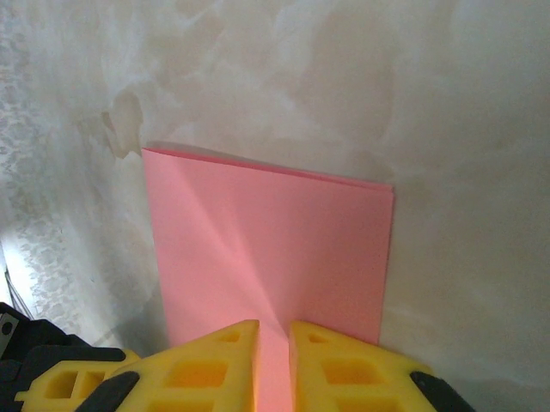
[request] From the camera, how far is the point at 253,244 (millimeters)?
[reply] Looks like 97 millimeters.
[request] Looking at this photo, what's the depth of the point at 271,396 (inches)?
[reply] 4.3 inches or so.
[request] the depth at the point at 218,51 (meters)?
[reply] 0.089 meters or so.
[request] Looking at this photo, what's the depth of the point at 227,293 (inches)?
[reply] About 4.4 inches.
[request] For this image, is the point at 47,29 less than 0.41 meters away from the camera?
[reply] yes
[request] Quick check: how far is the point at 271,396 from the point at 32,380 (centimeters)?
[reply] About 10.2 centimeters, straight-line.
